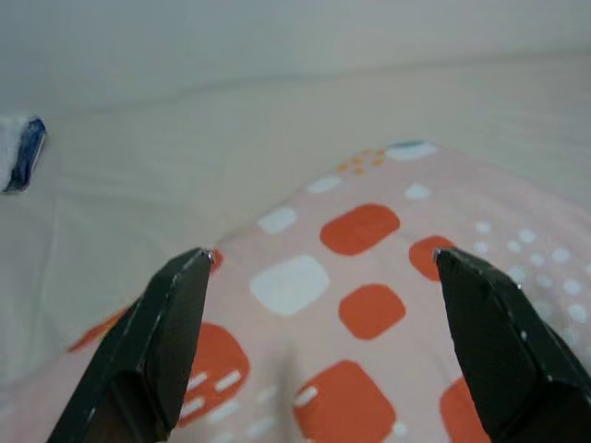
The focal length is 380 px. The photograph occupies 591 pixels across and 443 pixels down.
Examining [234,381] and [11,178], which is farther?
[11,178]

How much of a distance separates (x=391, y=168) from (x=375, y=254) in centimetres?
12.7

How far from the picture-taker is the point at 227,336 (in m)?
0.260

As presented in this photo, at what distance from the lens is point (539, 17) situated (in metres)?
0.813

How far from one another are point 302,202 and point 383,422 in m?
0.199

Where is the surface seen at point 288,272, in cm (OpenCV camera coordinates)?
(-0.9, 4.0, 28.9)

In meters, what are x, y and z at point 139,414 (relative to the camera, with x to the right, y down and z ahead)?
(-0.030, 0.036, 0.069)

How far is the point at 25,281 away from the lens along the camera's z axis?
1.663 ft

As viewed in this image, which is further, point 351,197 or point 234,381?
point 351,197

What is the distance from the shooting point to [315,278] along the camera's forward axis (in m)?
0.284

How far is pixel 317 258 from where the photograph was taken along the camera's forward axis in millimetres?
296

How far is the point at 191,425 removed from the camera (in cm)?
22.7

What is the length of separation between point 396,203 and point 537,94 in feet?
2.178

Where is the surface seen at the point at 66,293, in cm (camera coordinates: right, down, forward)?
(-30.6, 9.5, 48.4)

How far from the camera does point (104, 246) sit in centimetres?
52.9

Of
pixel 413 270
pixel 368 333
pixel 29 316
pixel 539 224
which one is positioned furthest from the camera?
pixel 29 316

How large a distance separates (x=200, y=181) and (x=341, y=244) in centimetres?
36.2

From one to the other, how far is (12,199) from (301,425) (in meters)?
0.641

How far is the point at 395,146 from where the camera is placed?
443mm

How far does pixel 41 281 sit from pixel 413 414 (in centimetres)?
50.5

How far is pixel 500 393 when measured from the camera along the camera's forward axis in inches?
2.93

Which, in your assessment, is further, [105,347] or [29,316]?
[29,316]

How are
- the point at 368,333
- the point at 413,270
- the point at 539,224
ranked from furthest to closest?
the point at 539,224 → the point at 413,270 → the point at 368,333
